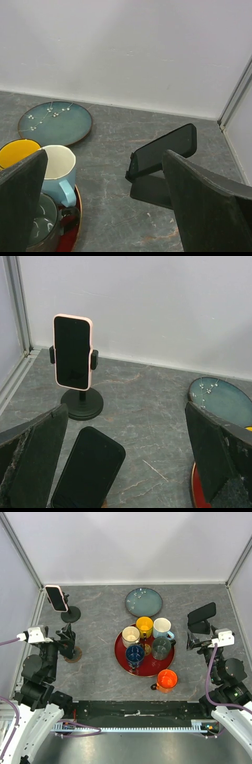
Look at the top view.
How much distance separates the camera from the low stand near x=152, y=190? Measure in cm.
~46.2 centimeters
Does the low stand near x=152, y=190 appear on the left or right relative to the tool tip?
Right
